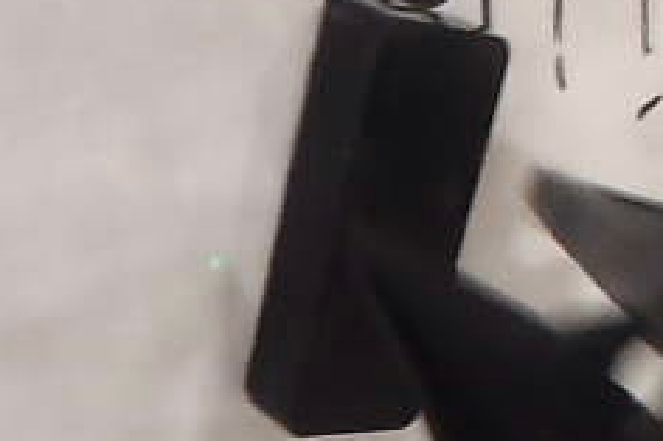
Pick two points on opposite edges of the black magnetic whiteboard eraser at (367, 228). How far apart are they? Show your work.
Real size ≈ 12.5 cm
Endpoints: (318, 433), (420, 16)
Apparent size = √((420 - 318)² + (433 - 16)²) = 429 px
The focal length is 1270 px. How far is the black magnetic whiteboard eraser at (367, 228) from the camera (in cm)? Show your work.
Depth = focal length × real size / apparent size = 1270 × 12.5 / 429 = 37.0 cm
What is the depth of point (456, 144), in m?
0.365
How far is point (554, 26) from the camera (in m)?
0.395
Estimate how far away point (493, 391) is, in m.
0.269
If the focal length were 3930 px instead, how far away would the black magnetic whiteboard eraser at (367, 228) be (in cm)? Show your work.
Depth = focal length × real size / apparent size = 3930 × 12.5 / 429 = 114.5 cm
